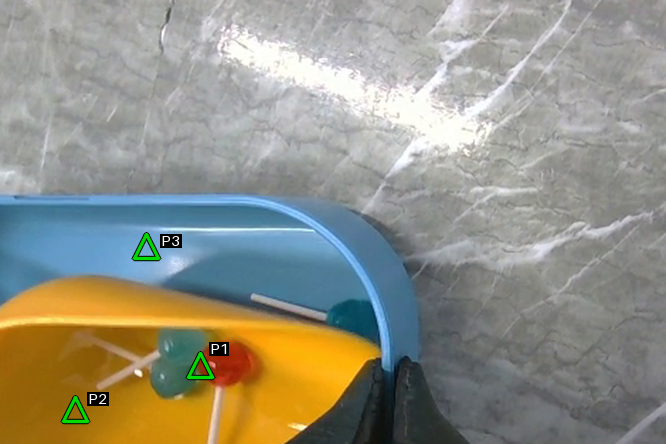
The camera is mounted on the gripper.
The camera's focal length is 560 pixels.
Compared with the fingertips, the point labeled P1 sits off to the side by 6 cm to the left.
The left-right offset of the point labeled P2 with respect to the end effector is 10 cm to the left.
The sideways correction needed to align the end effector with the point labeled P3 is 8 cm to the left.
